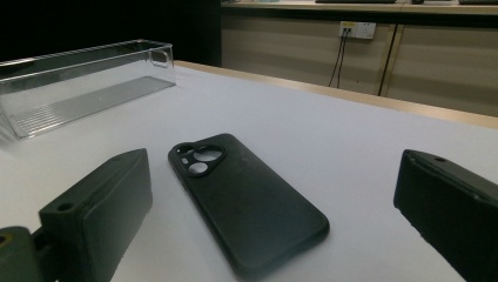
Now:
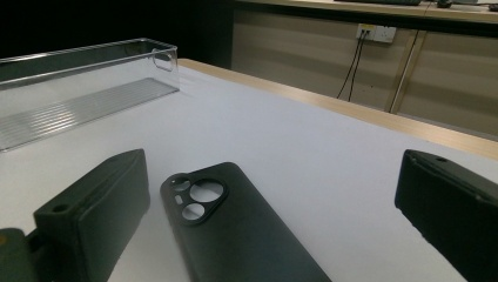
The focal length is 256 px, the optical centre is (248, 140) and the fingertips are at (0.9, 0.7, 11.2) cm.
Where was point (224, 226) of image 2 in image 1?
[225, 178]
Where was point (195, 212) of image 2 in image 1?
[199, 167]
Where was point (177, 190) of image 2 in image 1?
[183, 155]
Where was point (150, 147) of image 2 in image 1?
[154, 132]
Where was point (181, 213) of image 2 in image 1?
[187, 168]
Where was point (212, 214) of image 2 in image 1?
[213, 169]
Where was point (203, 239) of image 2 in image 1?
[208, 185]
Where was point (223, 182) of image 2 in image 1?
[222, 147]
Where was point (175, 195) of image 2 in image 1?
[181, 158]
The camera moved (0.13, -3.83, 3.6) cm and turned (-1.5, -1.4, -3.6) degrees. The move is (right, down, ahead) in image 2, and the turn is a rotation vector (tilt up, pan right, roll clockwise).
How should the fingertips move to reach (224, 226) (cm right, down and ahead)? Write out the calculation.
Match in image 1: (225, 178)
Lens distortion: small
Without the rotation = (225, 178) rotated by (1.5, 1.4, 3.6) degrees = (229, 170)
Shift in y = 170 − 226 = -56 px
Pixels from centre = 170 − 140 = 30 px
Depth = (focal length × move down − pixels from centre × move ahead) ÷ shift = (256 × (-3.83) − 30 × 3.6) ÷ (-56) = (-980.48 − 108) ÷ (-56) = -1088.48 ÷ (-56) = 19.4 cm
Right of the camera = (x − centre x) × depth ÷ focal length = (224 − 248) × 19.4 ÷ 256 = -1.8 cm
Down from the camera = (y − centre y) × depth ÷ focal length = (226 − 140) × 19.4 ÷ 256 = 6.5 cm
Offset = (right, down, depth) − fingertips = (-1.8, 6.5, 19.4) − (0.9, 0.7, 11.2) = (-2.7, 5.8, 8.2) cm
Would the fingertips close on that exact spot? no
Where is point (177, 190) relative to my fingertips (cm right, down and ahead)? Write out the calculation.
Match in image 1: (183, 155)
Lens distortion: small
Without the rotation = (183, 155) rotated by (1.5, 1.4, 3.6) degrees = (189, 144)
Shift in y = 144 − 190 = -46 px
Pixels from centre = 144 − 140 = 4 px
Depth = (focal length × move down − pixels from centre × move ahead) ÷ shift = (256 × (-3.83) − 4 × 3.6) ÷ (-46) = (-980.48 − 14.4) ÷ (-46) = -994.88 ÷ (-46) = 21.6 cm
Right of the camera = (x − centre x) × depth ÷ focal length = (177 − 248) × 21.6 ÷ 256 = -6.0 cm
Down from the camera = (y − centre y) × depth ÷ focal length = (190 − 140) × 21.6 ÷ 256 = 4.2 cm
Offset = (right, down, depth) − fingertips = (-6.0, 4.2, 21.6) − (0.9, 0.7, 11.2) = (-6.9, 3.5, 10.4) cm
Would the fingertips close on that exact spot? no
